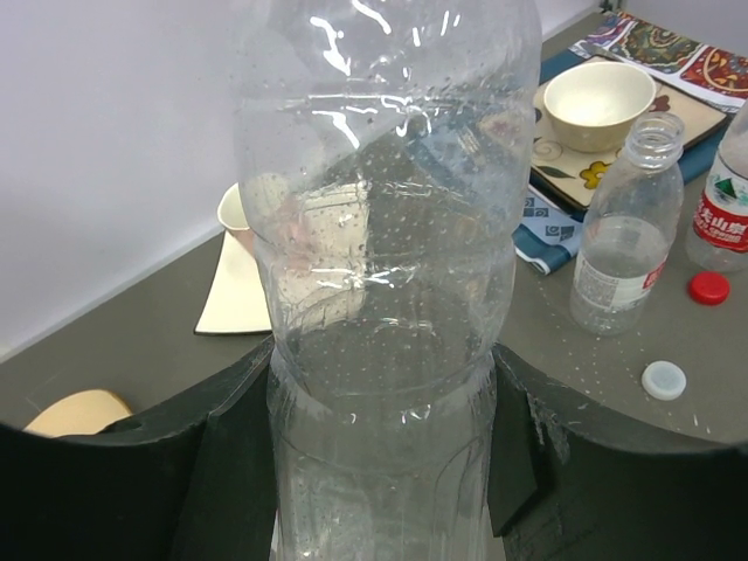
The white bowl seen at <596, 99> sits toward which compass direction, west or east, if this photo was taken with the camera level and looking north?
east
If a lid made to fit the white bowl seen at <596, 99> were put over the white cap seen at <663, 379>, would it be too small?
no
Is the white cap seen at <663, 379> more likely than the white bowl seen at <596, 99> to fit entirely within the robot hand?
yes
